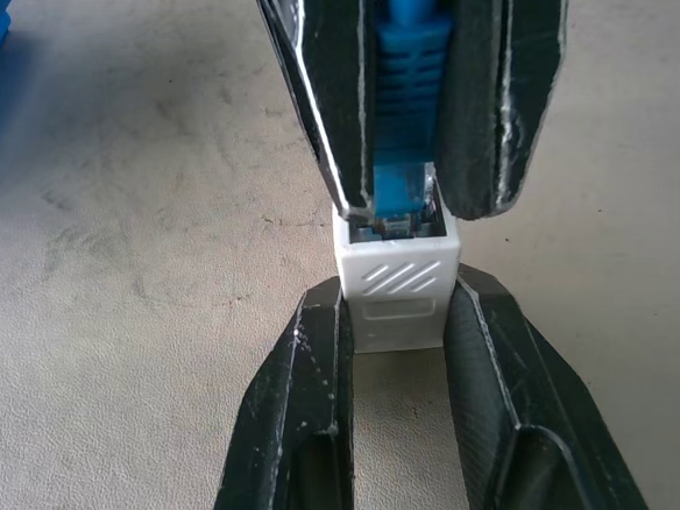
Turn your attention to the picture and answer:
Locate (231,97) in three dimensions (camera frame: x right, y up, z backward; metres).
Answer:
(-0.034, 0.049, -0.145)

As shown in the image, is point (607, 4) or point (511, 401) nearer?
point (511, 401)

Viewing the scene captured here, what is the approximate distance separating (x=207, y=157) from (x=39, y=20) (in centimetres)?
10.2

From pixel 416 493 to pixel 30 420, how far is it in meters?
0.080

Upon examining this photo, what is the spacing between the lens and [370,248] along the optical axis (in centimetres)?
7.6

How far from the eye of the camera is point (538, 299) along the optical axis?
10.1 centimetres

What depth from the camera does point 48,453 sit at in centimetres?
9.1

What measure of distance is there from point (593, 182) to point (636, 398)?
58mm

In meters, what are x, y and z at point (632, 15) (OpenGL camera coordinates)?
(0.102, 0.084, -0.157)

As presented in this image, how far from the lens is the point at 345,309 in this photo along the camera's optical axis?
0.085 meters

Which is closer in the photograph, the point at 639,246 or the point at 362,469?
the point at 362,469

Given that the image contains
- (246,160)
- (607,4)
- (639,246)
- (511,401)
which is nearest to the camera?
(511,401)

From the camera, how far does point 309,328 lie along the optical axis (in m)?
0.075

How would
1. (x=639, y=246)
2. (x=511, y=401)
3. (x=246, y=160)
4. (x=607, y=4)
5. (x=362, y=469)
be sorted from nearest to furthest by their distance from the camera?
(x=511, y=401) < (x=362, y=469) < (x=639, y=246) < (x=246, y=160) < (x=607, y=4)

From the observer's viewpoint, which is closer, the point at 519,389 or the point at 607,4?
the point at 519,389

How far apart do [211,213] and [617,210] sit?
0.105m

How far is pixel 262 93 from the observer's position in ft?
0.475

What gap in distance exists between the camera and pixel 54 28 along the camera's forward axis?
0.552 feet

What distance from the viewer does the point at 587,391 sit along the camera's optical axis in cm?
6.2

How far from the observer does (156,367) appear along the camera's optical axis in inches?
3.92

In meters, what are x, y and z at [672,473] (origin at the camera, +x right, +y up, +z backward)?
(0.061, -0.040, -0.081)

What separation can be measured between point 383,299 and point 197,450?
0.156 ft

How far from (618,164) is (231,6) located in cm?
14.2
